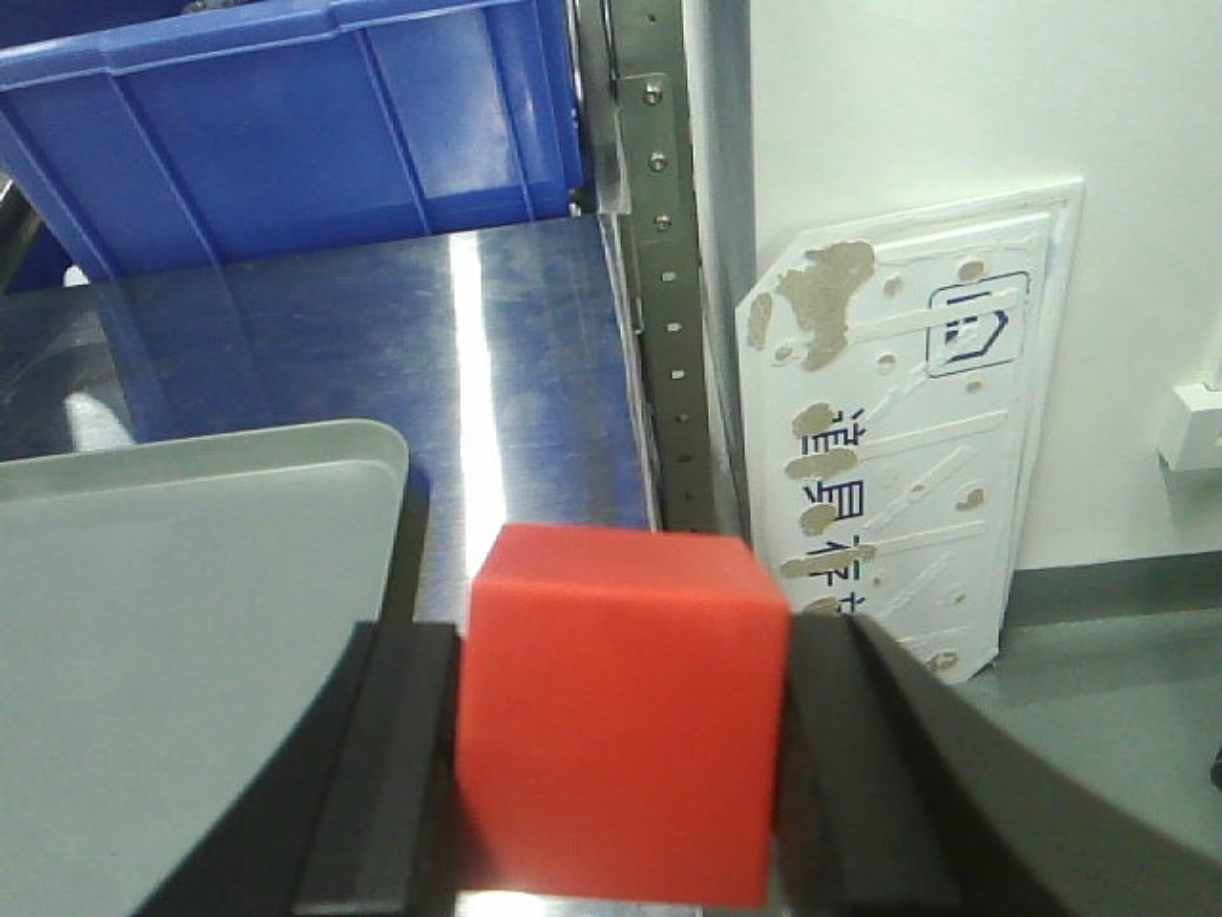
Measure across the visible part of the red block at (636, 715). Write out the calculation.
Actual span: about 3.2 cm
Edge pixels: (459, 703), (779, 726)
Span in pixels = sqrt((779 - 459)^2 + (726 - 703)^2) = 321 px
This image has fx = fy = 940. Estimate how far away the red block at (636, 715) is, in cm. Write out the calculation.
Distance = focal length * actual span / span in pixels = 940 * 3.2 / 321 = 9.4 cm
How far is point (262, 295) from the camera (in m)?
0.54
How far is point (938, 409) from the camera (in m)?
0.96
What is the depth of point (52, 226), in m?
0.58
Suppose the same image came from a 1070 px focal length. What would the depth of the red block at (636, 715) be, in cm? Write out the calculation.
Distance = focal length * actual span / span in pixels = 1070 * 3.2 / 321 = 10.7 cm
